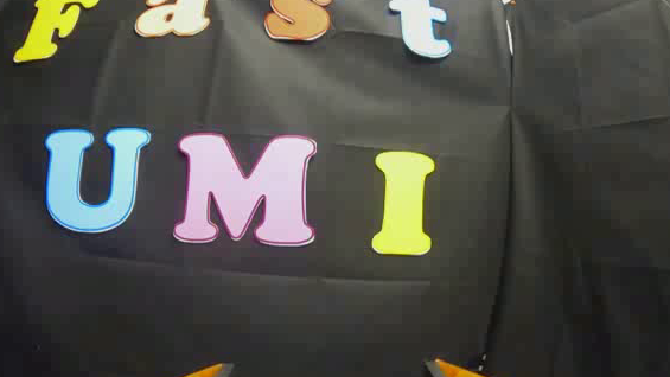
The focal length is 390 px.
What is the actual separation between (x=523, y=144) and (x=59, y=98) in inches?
53.41

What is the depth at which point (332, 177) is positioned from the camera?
3.242 ft

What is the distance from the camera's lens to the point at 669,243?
0.566 metres

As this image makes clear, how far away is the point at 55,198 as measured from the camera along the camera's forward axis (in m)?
0.848

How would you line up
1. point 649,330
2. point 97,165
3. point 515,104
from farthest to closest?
point 515,104
point 97,165
point 649,330

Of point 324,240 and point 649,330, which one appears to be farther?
point 324,240

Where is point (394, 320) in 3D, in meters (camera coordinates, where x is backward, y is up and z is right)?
(-0.946, -0.392, 0.154)

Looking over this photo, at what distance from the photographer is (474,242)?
1.016 m

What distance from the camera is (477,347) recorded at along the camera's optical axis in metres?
0.984

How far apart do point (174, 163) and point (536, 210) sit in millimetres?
963

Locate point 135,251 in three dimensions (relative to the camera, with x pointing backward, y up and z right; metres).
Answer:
(-0.869, -0.176, -0.497)

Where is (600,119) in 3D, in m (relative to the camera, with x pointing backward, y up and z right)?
(-0.771, 0.202, 0.641)

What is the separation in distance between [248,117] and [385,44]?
18.61 inches

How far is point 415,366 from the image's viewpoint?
0.940 m

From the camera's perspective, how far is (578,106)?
2.746 ft

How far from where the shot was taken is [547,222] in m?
0.915

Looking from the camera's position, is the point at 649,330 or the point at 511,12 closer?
the point at 649,330

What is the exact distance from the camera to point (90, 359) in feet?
2.602

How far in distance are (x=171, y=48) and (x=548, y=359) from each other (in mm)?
1437

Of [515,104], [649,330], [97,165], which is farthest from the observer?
[515,104]

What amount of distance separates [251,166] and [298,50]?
41.5cm

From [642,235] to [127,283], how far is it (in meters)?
1.211

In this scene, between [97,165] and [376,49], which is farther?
[376,49]
